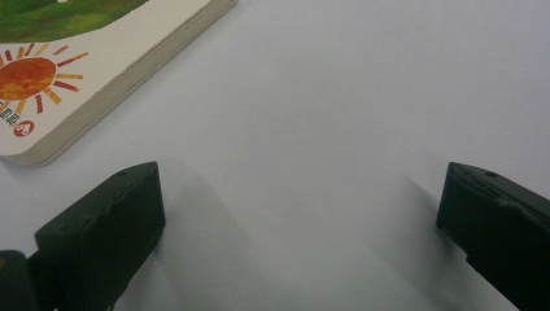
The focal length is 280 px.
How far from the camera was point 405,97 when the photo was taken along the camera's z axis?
0.389 ft

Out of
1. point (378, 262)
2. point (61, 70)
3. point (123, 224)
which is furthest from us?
point (61, 70)

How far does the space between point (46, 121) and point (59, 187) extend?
0.079ft

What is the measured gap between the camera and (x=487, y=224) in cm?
6.7

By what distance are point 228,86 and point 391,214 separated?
0.267 ft

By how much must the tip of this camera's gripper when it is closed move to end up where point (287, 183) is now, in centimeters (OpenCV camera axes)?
(-0.4, 0.4, -1.2)

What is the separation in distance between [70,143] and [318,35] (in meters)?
0.12

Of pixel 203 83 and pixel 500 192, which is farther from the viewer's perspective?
pixel 203 83

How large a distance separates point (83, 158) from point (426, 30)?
0.532 feet

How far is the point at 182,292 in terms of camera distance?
84 millimetres

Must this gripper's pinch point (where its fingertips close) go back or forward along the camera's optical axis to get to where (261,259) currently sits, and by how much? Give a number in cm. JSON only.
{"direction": "back", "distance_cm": 2.4}

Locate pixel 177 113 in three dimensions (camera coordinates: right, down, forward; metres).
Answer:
(-0.040, -0.017, 0.115)

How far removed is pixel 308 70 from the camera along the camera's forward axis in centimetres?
12.5

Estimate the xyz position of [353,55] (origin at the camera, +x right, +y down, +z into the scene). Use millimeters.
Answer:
(36, -46, 130)

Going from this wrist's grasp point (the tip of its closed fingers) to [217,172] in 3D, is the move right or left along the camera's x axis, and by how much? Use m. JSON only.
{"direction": "left", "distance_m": 0.030}

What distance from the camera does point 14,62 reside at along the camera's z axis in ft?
0.37

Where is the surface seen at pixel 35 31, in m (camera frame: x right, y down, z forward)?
(-0.103, -0.053, 0.120)

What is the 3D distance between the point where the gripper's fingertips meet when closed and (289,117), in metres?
0.02

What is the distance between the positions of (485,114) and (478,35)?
0.05 metres

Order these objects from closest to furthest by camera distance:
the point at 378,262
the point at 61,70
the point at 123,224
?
the point at 123,224, the point at 378,262, the point at 61,70

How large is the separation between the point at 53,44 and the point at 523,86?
20.1cm

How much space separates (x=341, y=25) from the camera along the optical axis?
139 millimetres

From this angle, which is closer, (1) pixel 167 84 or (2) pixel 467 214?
(2) pixel 467 214

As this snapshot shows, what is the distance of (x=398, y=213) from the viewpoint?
0.314 feet

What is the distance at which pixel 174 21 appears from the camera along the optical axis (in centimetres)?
12.4

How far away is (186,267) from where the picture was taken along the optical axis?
0.09 metres

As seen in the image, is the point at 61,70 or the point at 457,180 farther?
the point at 61,70
